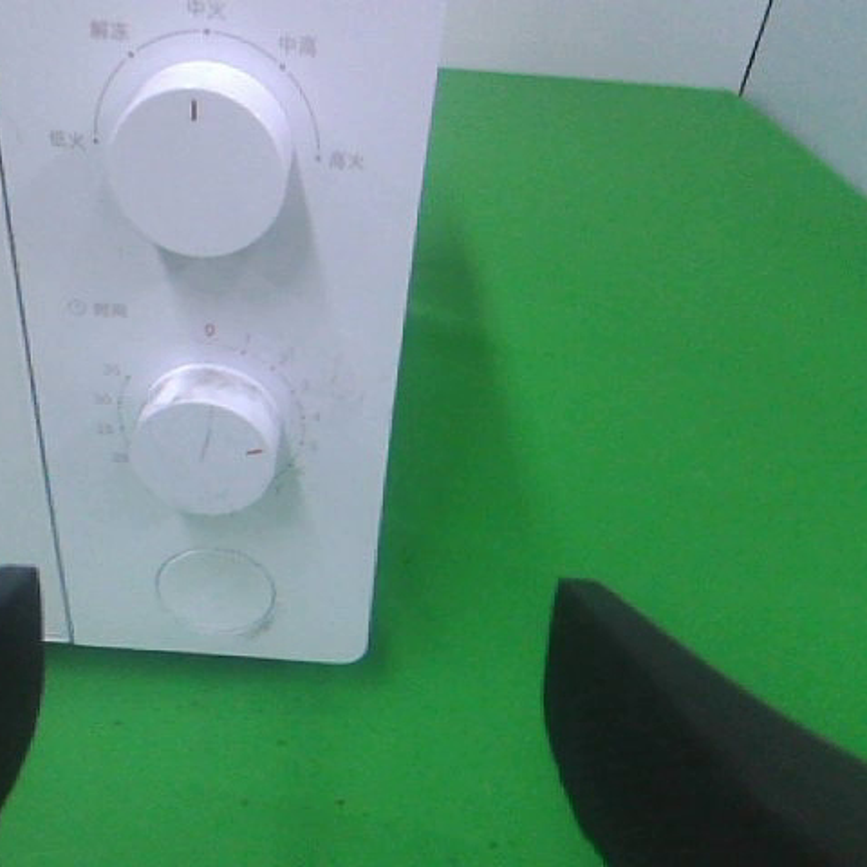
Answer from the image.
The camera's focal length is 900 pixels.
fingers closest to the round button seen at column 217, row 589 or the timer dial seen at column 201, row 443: The timer dial
